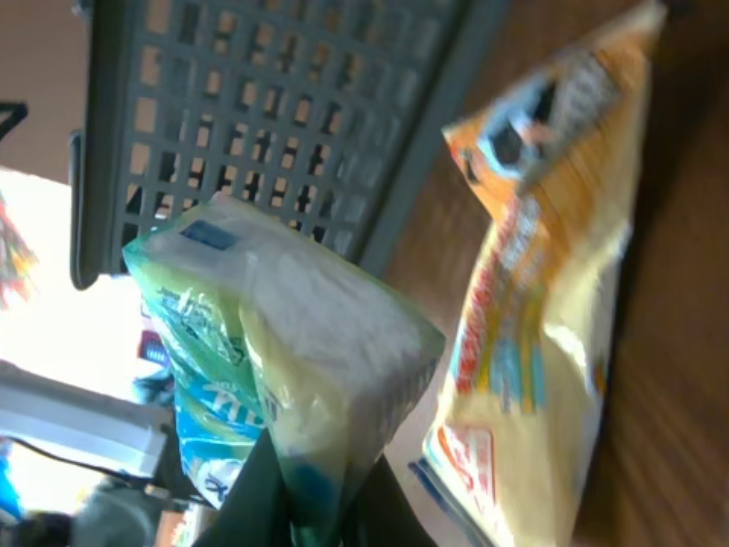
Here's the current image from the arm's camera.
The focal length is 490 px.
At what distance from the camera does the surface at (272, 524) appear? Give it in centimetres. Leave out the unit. 6.2
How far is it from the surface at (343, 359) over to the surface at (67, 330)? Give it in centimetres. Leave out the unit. 264.2
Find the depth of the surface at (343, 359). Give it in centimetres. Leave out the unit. 7.9
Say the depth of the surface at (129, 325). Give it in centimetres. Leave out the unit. 232.9
